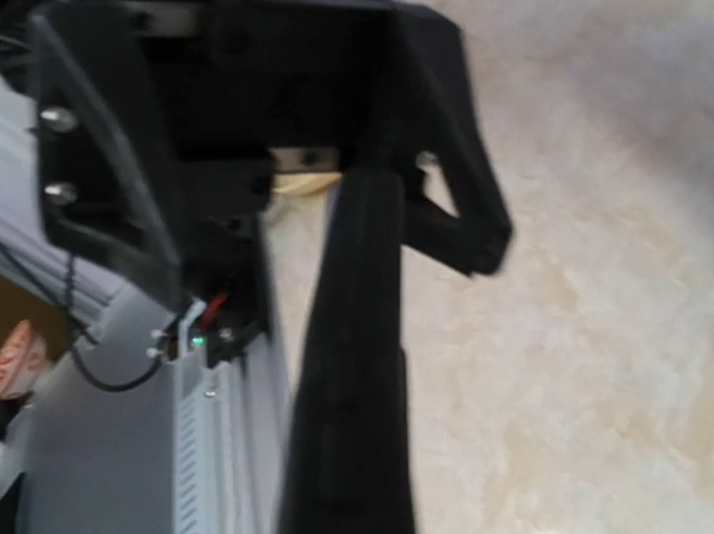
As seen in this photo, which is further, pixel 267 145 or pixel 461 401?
pixel 461 401

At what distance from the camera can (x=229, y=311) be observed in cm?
58.5

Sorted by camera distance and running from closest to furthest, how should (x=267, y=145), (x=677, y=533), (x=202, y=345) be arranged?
(x=267, y=145)
(x=677, y=533)
(x=202, y=345)

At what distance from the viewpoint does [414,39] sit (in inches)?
7.75

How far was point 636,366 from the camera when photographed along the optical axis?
29.6 cm

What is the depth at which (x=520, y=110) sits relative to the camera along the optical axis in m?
0.455

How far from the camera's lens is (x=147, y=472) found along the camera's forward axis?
0.566 meters

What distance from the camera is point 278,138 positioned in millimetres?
220

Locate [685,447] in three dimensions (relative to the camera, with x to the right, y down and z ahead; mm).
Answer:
(124, 67, 259)

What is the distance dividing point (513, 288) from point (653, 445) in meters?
0.125

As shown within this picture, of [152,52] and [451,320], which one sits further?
[451,320]

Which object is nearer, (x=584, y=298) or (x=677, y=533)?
(x=677, y=533)

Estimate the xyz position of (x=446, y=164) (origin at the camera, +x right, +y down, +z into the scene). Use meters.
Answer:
(0.023, -0.026, 0.185)

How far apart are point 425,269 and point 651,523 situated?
221mm

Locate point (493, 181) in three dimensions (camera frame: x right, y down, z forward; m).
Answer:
(0.033, -0.020, 0.175)

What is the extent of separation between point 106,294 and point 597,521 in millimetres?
734

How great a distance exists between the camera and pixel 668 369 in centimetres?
28.3

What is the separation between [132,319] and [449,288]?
475mm

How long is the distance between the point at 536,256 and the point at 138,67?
0.867 ft

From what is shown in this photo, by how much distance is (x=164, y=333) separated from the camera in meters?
0.678

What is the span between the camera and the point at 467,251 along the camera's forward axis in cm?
18.2

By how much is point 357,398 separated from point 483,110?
43.9 cm

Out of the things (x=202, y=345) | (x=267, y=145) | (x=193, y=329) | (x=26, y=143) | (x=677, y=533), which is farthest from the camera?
(x=193, y=329)
